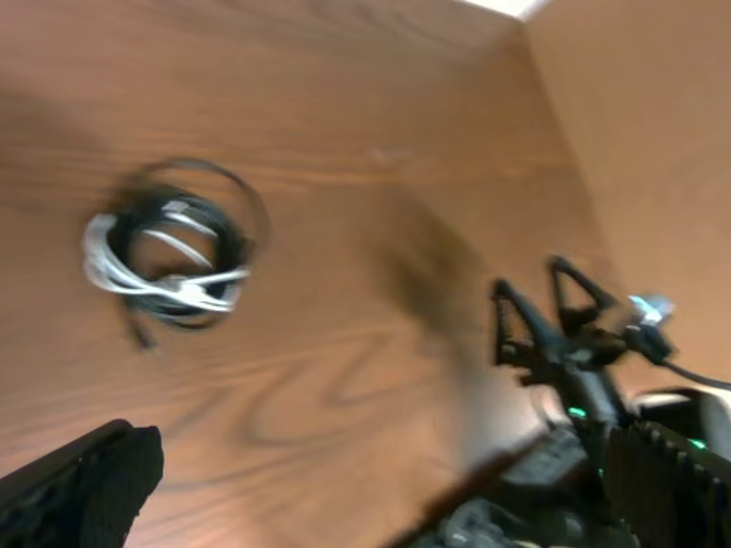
The spot at (678, 177) lies at roughly 84.7 cm from the camera.
Measured from the camera, the spot at (494, 258) is 73.5 cm away.
In the real scene, the spot at (494, 258) and the spot at (215, 422) are separated by 46.8 cm, point to point.
Between the spot at (341, 111) and the spot at (215, 422), the one closer to the camera is the spot at (215, 422).
From where the picture was taken, the spot at (258, 280) is about 49.5 cm away.
Given the spot at (672, 458) and the spot at (252, 489), the farther one from the lens is the spot at (252, 489).
Measured point to point, the spot at (672, 458) and the spot at (252, 489) are 41.5 cm apart.
The real-world distance between the spot at (341, 111) and the spot at (258, 280) is approximately 26.5 cm.
